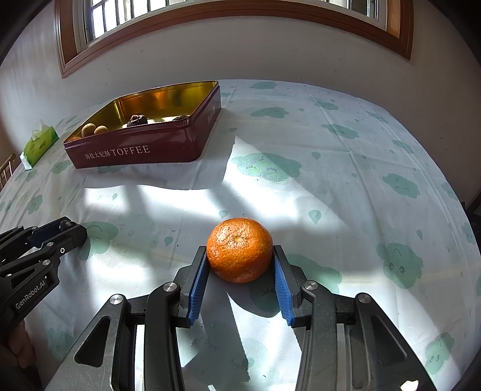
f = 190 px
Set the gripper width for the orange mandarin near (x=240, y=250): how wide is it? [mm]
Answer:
~39 mm.
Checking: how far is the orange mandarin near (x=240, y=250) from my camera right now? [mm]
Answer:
~99 mm.
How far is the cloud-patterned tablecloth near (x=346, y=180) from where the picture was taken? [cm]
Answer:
~17.5 cm.
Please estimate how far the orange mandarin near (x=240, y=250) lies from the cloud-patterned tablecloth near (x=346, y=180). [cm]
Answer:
~14.6 cm.
